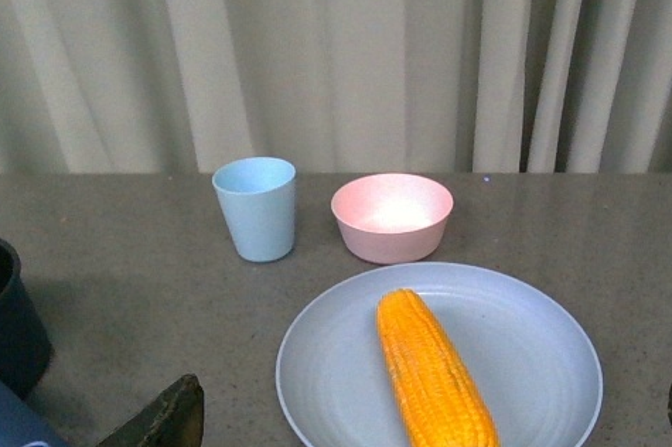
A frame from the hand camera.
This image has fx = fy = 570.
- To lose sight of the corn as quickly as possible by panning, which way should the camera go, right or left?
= left
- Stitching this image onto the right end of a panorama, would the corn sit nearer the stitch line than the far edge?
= no
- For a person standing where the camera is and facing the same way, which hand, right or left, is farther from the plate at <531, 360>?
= left
